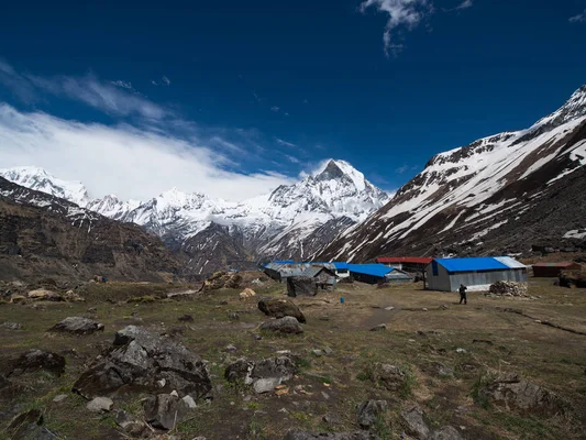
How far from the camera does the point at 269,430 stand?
29.6ft

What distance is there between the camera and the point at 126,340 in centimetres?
1411

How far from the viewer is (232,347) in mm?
16346

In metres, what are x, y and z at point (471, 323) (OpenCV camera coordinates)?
(13.77, 8.09, 26.97)

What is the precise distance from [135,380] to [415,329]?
2025 centimetres

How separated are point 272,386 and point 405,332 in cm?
1469

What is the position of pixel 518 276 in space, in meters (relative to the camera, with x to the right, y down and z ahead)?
(37.52, 9.52, 58.27)

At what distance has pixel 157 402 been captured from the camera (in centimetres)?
926

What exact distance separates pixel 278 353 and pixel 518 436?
9.02 m

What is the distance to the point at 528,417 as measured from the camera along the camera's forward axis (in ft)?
36.1

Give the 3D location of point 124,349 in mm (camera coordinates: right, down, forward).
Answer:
(-5709, 4389, 11487)

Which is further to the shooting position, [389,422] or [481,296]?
[481,296]

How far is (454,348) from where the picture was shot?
18.8 meters

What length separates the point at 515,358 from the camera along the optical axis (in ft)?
55.6

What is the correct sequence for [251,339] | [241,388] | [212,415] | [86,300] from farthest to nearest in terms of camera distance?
[86,300]
[251,339]
[241,388]
[212,415]

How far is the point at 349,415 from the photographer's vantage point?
1036cm

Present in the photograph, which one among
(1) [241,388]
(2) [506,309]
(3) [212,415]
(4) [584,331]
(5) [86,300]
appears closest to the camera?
(3) [212,415]

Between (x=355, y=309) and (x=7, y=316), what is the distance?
30.6 metres

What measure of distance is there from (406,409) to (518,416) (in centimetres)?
371

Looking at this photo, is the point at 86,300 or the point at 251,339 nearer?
the point at 251,339

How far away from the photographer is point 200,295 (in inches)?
2025

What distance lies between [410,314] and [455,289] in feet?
90.0

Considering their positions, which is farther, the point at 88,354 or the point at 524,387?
the point at 88,354
